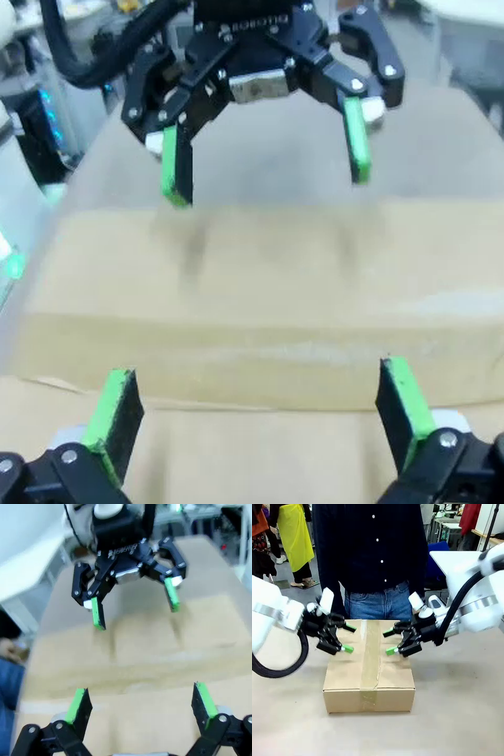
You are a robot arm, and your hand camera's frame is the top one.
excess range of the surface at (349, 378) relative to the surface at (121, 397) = 8.3 centimetres
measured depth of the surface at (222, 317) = 23.8 centimetres
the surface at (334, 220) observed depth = 28.5 centimetres
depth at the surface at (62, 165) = 205.1 centimetres
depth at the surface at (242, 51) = 24.1 centimetres
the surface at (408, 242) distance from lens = 26.7 centimetres
